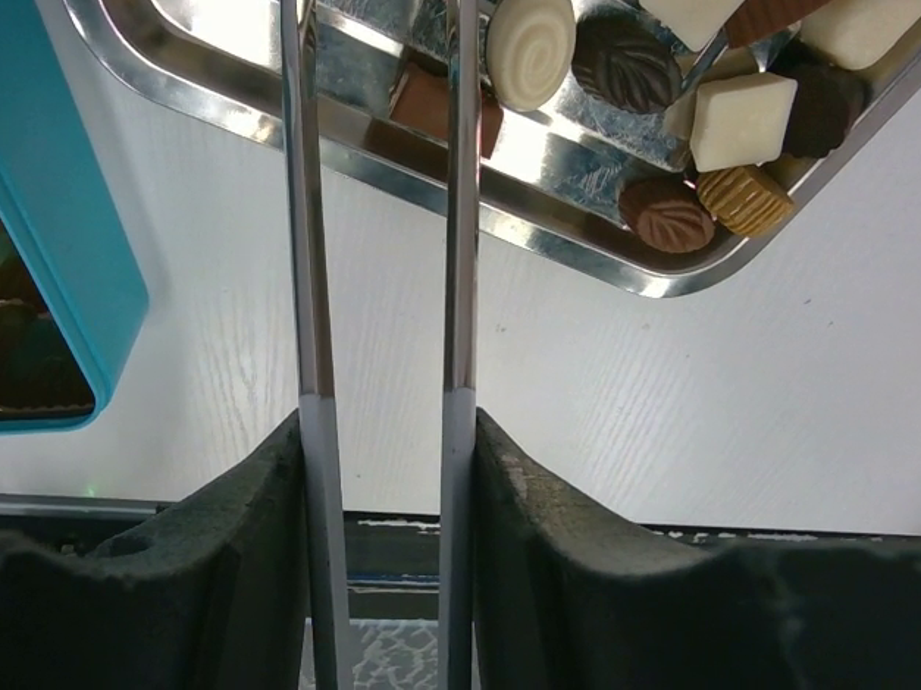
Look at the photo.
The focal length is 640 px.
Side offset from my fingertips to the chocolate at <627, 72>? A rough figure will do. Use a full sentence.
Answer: Seen from the wrist camera, the chocolate at <627, 72> is offset from the fingertips by 3 inches right.
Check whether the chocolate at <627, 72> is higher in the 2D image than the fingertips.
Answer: Yes.
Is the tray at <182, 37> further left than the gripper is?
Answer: Yes.
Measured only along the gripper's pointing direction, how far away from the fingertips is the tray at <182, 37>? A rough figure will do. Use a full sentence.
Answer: For the fingertips to be even with the tray at <182, 37>, the arm must advance 5 inches.
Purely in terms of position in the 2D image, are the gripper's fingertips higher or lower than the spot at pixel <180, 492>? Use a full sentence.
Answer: In the 2D image, the gripper's fingertips appear higher than the spot at pixel <180, 492>.
